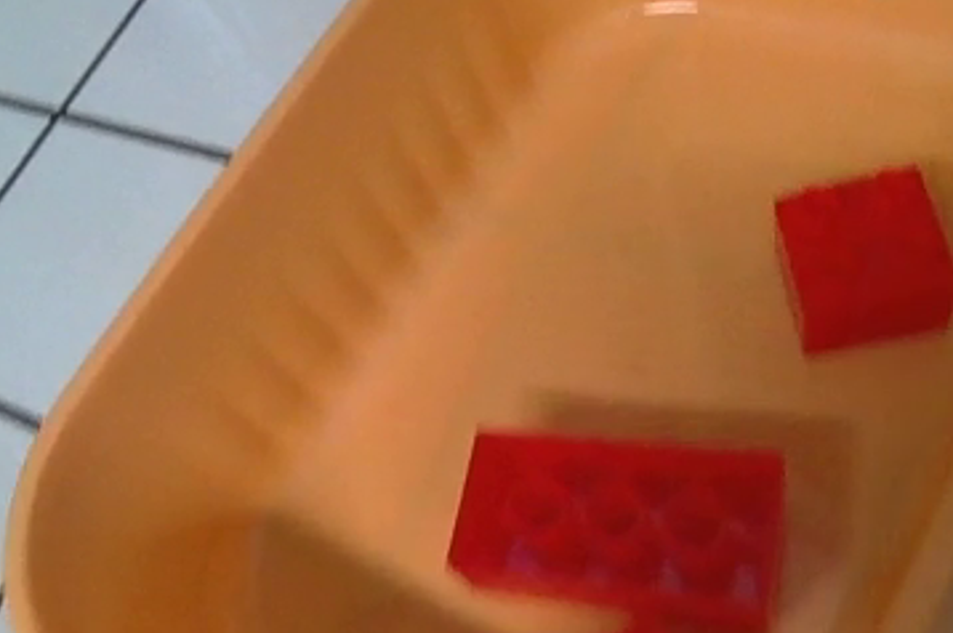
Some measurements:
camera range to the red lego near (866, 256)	0.222 m
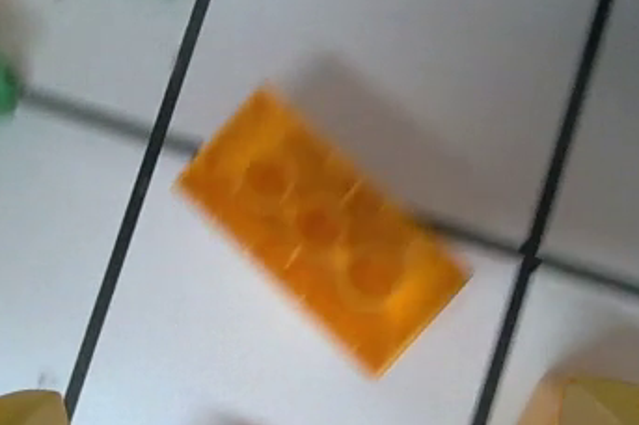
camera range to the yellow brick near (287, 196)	0.167 m
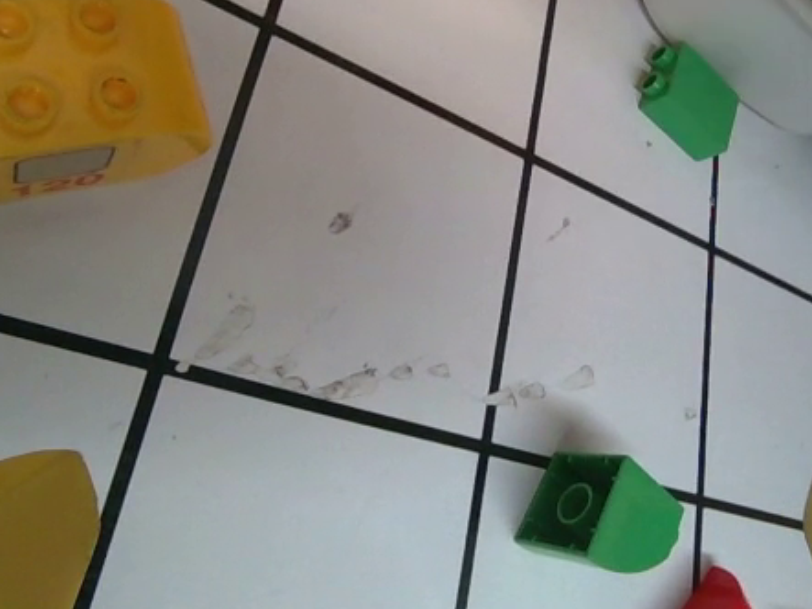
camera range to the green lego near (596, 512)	0.208 m
